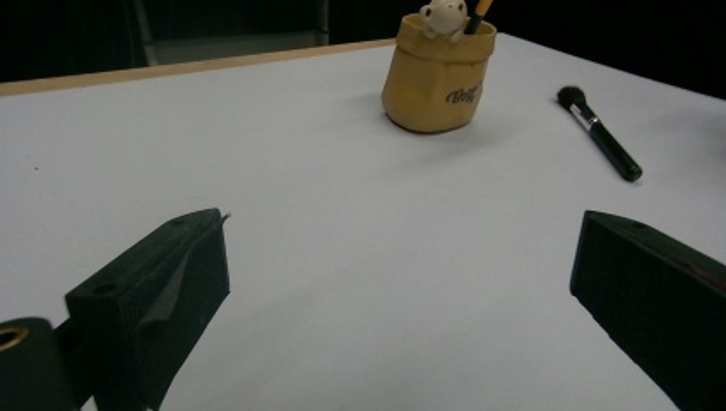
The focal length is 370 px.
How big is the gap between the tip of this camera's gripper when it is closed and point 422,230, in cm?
10.4

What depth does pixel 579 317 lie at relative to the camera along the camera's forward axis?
0.174m

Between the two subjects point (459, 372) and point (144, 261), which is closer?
point (144, 261)

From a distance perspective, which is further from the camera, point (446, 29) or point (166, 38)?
point (166, 38)

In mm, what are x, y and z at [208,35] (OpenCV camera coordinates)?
(-644, -709, 1530)

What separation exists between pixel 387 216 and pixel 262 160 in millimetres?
101

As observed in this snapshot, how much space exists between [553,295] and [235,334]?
151 mm

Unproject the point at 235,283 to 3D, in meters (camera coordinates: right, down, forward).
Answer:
(-0.060, 0.036, 0.174)

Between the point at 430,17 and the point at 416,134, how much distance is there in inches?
3.54

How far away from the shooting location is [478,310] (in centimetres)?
17.3

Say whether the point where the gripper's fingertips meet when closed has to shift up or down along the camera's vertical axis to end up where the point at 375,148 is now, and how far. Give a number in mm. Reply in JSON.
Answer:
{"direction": "up", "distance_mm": 52}

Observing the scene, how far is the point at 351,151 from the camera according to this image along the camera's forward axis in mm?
278

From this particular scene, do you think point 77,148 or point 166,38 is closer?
point 77,148

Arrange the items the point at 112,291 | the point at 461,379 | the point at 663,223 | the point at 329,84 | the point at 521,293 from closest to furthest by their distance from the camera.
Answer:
the point at 112,291 < the point at 461,379 < the point at 521,293 < the point at 663,223 < the point at 329,84

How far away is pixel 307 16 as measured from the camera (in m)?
1.678

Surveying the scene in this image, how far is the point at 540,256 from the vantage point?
205 mm

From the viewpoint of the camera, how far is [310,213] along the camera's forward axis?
21.8 centimetres

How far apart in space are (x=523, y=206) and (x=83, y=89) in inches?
14.97

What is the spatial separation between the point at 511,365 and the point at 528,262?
2.58 inches

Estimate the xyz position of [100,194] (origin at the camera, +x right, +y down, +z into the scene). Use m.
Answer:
(-0.155, -0.007, 0.217)

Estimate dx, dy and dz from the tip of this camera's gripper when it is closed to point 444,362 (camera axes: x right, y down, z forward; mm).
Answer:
(23, 56, 38)

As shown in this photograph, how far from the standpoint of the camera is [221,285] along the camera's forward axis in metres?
0.087

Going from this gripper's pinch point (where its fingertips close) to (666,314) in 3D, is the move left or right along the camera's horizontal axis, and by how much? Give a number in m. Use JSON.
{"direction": "right", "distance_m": 0.048}

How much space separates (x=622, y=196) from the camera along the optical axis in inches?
10.14

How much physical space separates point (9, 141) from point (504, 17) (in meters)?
1.288

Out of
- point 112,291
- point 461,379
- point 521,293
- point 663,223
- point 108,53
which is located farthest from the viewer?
point 108,53

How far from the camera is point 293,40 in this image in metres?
1.717
